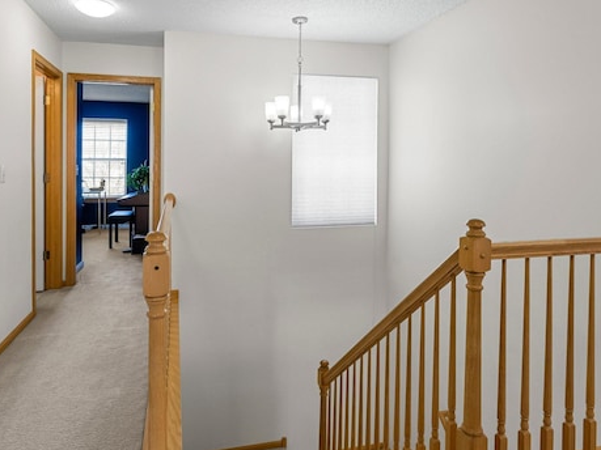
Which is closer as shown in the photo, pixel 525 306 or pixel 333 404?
pixel 525 306

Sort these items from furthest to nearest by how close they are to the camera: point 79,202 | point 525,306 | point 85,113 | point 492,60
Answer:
point 85,113, point 79,202, point 492,60, point 525,306

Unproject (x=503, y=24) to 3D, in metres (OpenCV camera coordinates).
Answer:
(1.40, -1.39, 3.38)

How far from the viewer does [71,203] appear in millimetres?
4820

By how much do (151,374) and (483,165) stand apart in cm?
305

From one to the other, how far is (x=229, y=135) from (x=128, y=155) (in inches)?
226

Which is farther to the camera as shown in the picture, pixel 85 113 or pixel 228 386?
pixel 85 113

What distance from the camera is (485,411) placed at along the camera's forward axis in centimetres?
347

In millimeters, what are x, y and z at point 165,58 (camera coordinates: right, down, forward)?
(-1266, -1562, 4426)

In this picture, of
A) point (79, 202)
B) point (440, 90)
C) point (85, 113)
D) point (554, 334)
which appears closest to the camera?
point (554, 334)

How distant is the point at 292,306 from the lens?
16.1 ft

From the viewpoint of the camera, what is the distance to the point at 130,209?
8.42 metres

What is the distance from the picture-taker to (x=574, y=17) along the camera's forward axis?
2823 mm

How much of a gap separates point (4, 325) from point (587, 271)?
368cm

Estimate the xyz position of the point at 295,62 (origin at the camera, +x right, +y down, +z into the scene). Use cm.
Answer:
(-6, -162, 477)

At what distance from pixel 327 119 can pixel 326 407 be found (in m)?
2.32

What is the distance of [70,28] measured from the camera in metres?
4.25

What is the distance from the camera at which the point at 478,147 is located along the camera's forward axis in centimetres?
368

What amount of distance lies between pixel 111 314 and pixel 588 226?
137 inches

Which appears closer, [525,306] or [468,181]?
[525,306]

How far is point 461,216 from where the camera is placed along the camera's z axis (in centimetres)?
391

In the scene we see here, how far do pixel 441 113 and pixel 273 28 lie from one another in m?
1.69

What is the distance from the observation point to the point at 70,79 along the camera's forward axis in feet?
15.5
